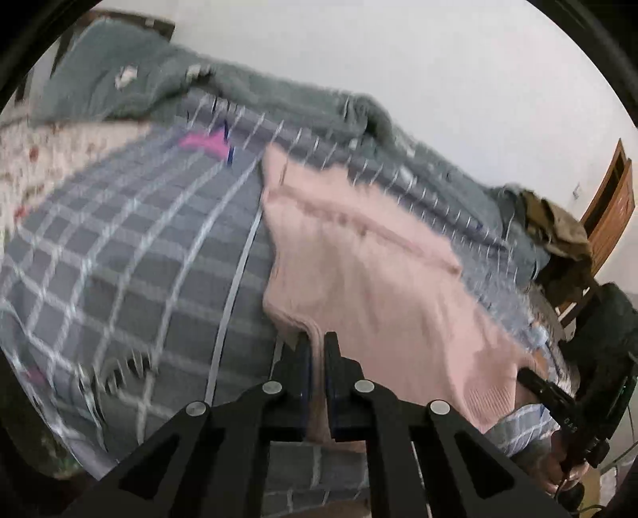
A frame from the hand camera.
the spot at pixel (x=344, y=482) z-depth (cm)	13.5
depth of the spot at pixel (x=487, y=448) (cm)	4.2
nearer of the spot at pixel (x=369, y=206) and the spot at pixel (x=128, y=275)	spot at pixel (x=128, y=275)
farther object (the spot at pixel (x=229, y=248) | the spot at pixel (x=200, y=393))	spot at pixel (x=229, y=248)
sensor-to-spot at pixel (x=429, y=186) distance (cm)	57.8
